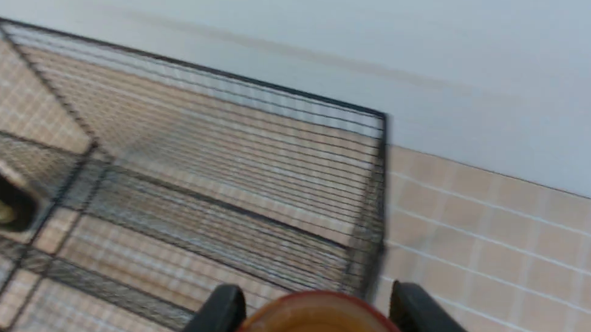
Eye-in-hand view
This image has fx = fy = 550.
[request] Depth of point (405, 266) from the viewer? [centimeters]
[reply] 57.3 centimeters
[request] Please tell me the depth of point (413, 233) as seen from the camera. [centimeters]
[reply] 59.0 centimeters
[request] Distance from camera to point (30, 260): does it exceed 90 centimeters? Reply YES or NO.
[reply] NO
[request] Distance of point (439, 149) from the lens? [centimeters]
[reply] 61.6 centimeters
